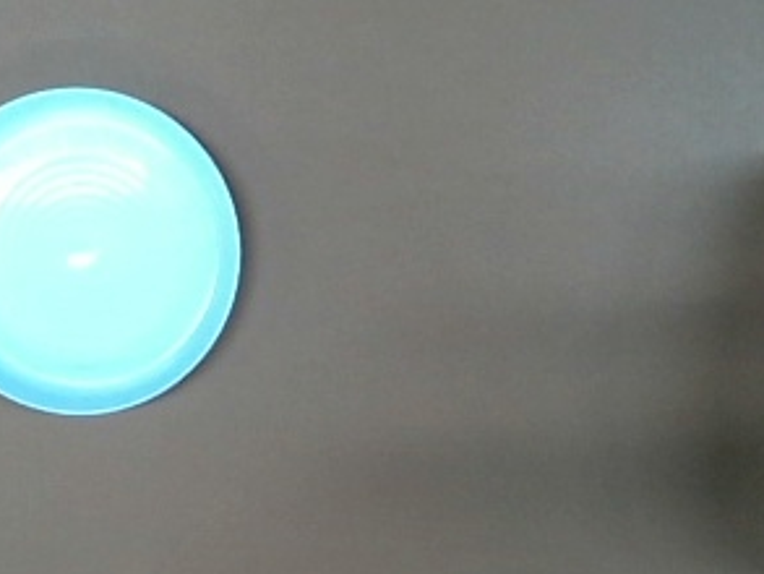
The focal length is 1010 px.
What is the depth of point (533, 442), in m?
0.597
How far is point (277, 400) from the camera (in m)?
0.599
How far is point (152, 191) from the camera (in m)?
0.580
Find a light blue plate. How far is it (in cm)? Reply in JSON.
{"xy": [74, 228], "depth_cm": 58.6}
